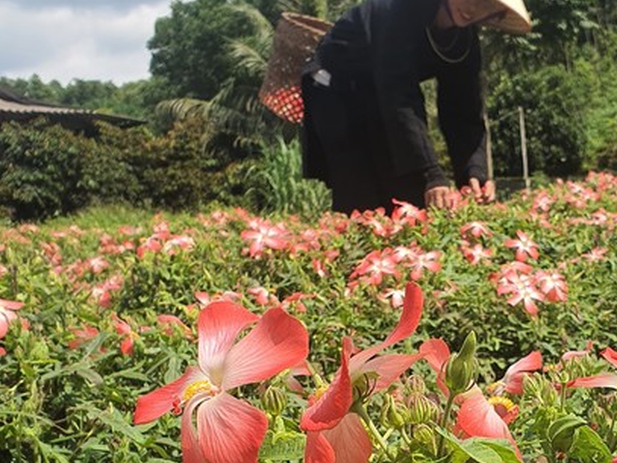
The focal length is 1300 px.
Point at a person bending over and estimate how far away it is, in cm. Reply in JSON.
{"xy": [393, 75], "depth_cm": 404.9}
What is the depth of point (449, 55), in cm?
429.5
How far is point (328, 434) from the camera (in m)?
1.492
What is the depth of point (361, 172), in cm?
442.3
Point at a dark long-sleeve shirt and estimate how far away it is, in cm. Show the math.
Position in the image: (397, 75)
Endpoints: (364, 0), (469, 179)
Span in pixels = √((469 - 364)² + (179 - 0)²) = 208 px
Physical span ≈ 67.1 cm
Depth = focal length · physical span / span in pixels = 1300 · 67.1 / 208 = 419.4 cm
